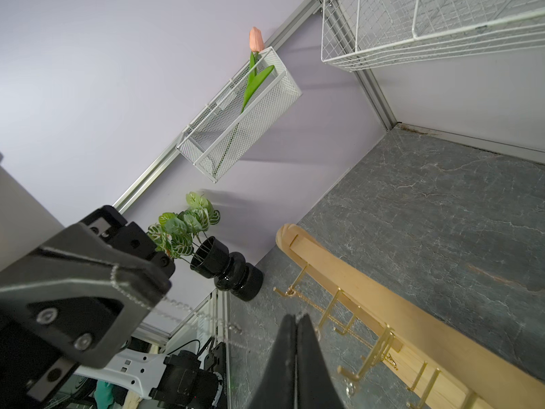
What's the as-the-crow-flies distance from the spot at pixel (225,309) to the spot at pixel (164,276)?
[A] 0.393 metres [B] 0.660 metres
B

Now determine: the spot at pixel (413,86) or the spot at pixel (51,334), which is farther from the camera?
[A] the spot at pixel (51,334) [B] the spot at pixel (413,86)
B

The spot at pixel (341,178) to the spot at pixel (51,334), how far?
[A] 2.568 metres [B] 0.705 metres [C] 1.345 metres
B

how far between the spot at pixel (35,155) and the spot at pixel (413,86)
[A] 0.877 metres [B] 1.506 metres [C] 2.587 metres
A

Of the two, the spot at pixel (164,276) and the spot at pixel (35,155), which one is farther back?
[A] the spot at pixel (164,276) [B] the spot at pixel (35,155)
B

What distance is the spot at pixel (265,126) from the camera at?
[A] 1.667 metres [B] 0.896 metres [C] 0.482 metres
C

